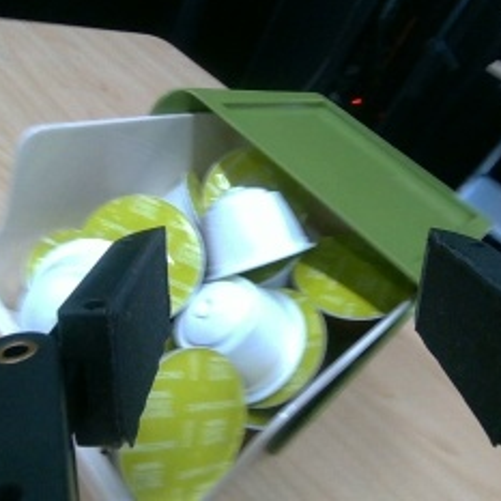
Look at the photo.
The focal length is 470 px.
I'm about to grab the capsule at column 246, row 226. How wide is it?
0.037 m
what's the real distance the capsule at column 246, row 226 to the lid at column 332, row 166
Somewhere around 0.064 m.
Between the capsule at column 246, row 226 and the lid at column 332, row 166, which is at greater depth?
The lid is the more distant one.
